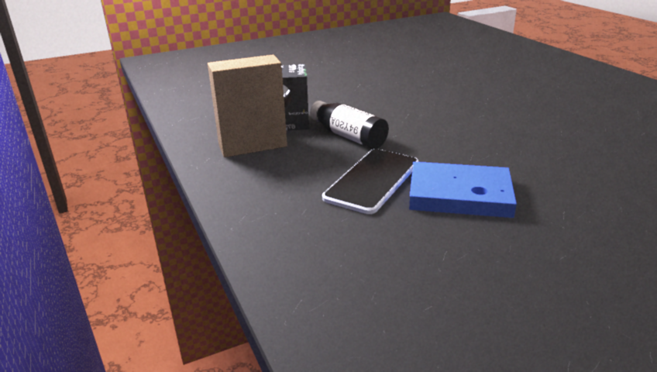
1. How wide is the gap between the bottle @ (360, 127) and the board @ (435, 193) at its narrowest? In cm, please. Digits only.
8.2
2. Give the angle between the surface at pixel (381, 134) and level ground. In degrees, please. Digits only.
90
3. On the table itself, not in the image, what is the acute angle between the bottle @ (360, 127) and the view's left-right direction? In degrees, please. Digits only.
46
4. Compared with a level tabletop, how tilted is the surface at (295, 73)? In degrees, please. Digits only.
1
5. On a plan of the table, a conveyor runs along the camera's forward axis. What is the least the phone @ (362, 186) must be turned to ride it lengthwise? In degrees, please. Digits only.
31
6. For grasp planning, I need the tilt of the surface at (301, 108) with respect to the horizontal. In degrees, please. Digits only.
90
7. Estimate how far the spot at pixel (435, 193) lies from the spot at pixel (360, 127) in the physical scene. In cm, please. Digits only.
17.3
